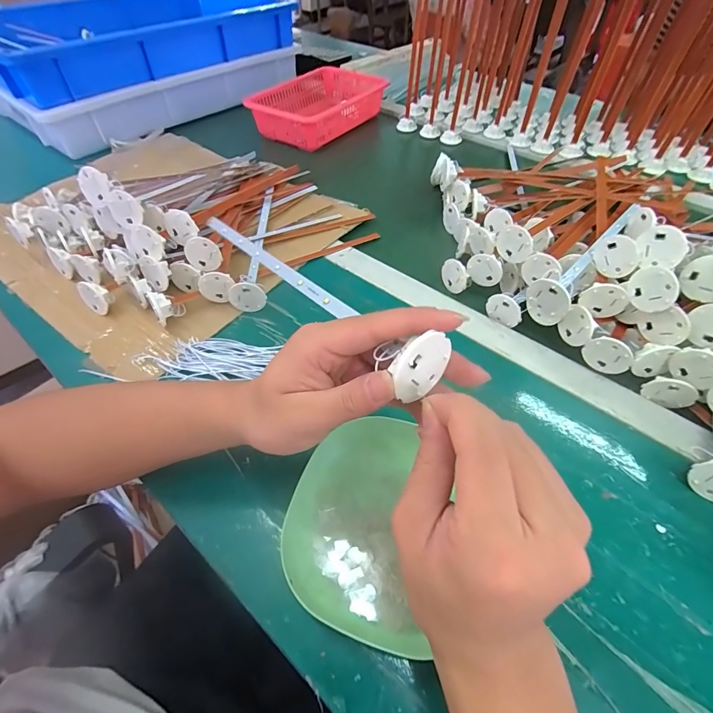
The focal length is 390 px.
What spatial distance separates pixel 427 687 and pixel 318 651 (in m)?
0.068

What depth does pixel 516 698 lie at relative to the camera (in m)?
0.158

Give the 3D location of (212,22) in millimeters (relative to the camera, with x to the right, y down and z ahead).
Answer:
(-264, -614, 710)

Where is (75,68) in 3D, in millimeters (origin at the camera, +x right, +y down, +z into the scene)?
(-476, -488, 654)

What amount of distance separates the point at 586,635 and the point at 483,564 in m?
0.182

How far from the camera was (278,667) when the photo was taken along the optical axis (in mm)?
414

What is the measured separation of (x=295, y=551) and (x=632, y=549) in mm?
236

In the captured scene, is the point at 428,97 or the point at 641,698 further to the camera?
the point at 428,97

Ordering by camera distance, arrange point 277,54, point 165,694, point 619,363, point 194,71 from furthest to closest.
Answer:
1. point 277,54
2. point 194,71
3. point 165,694
4. point 619,363

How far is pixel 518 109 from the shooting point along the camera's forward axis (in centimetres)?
78.3

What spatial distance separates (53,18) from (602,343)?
1171 millimetres

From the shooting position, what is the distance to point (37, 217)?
0.475 meters

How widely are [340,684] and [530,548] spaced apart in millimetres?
178

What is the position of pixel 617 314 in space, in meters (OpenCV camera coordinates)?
(0.248, -0.040, 0.367)

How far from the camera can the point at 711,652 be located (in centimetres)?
23.7

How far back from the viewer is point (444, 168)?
52.0 centimetres

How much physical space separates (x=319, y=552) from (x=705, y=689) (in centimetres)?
24.1

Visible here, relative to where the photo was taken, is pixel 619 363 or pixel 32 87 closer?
pixel 619 363

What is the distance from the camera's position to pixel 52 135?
2.200 feet

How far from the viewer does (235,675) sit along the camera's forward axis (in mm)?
406

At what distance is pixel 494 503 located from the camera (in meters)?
0.139

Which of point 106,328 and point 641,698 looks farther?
point 106,328

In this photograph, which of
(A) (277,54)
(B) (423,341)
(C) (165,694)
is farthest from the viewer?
(A) (277,54)
